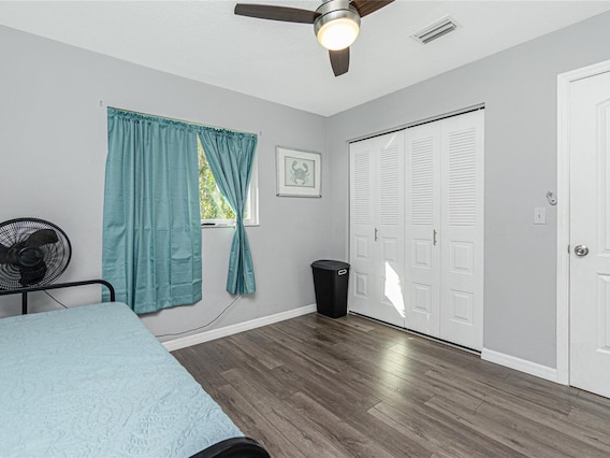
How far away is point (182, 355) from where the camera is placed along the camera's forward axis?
2.73 m

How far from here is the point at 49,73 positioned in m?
2.27

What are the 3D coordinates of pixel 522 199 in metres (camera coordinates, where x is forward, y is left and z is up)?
(2.31, -1.68, 0.23)

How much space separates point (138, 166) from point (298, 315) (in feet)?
7.71

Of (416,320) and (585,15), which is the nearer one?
(585,15)

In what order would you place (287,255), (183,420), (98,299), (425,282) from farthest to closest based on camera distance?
(287,255) → (425,282) → (98,299) → (183,420)

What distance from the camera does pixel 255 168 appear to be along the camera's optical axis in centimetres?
336

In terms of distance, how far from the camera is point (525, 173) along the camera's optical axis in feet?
7.52

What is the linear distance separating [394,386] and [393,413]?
31 centimetres

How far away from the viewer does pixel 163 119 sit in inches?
109

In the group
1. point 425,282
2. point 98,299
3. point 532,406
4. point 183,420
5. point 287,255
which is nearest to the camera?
point 183,420

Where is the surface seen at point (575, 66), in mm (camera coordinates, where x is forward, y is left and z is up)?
(2059, -1865, 1122)

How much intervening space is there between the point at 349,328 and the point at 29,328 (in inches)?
103

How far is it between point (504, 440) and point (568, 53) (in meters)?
2.52

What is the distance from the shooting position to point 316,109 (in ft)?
12.3

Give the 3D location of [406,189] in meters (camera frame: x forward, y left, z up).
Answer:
(3.15, -1.06, 0.41)

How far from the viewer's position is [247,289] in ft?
10.4

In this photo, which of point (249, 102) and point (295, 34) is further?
point (249, 102)

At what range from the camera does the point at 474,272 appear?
2639 millimetres

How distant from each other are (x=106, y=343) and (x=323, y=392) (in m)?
1.37

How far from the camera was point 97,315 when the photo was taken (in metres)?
1.93

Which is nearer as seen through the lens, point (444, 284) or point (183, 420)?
point (183, 420)

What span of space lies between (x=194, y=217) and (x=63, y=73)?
4.69ft
